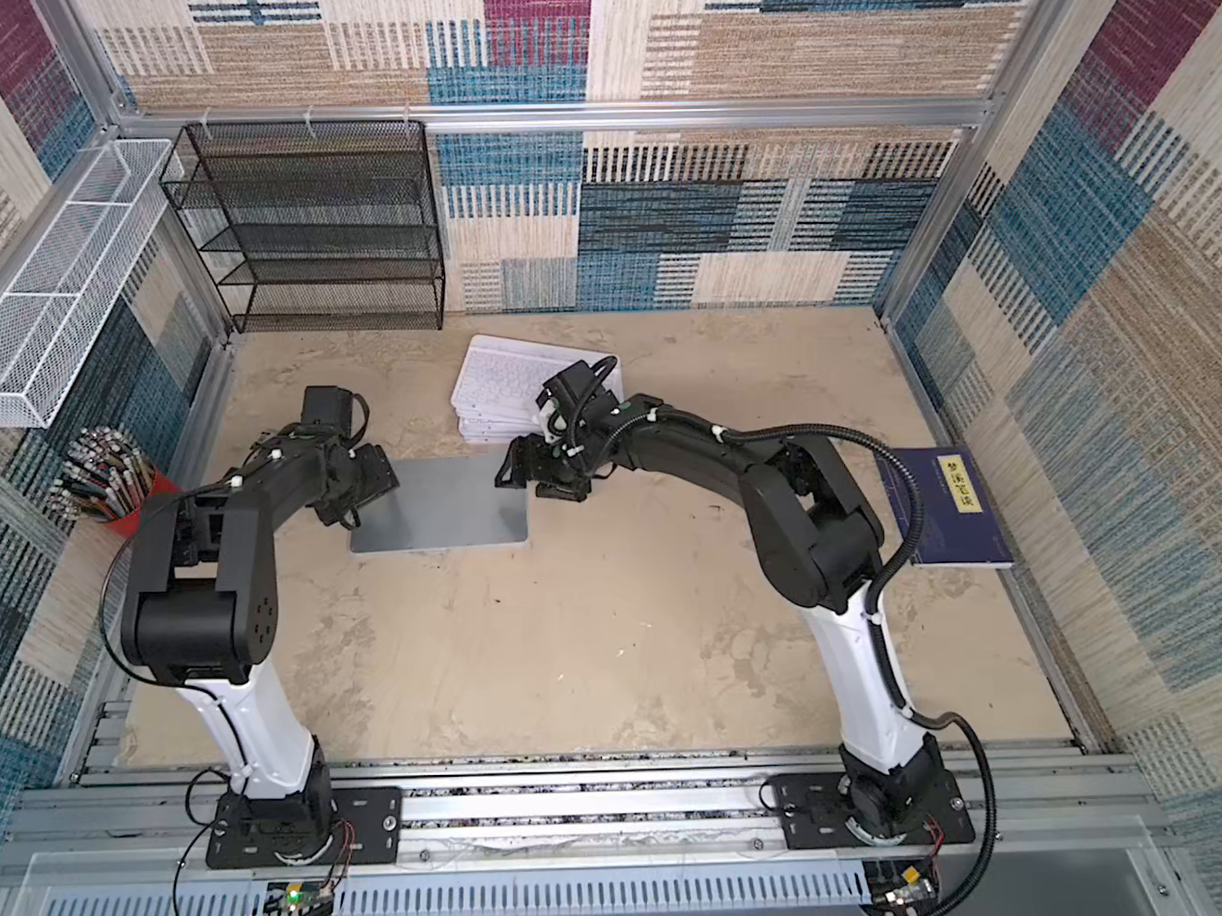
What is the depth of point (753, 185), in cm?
109.1
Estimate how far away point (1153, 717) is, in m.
0.761
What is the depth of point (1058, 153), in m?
0.864
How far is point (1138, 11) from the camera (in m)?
0.749
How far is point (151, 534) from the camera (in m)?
0.515
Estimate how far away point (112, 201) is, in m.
0.909
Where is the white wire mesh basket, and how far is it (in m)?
(28, 348), 0.734 m
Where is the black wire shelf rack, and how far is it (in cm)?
(297, 225), 112.0 cm
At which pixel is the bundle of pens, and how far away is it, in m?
(106, 474), 0.834 m
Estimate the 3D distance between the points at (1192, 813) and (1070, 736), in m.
0.114
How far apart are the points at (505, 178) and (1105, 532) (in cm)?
89.4
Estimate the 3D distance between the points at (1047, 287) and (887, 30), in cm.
38.7
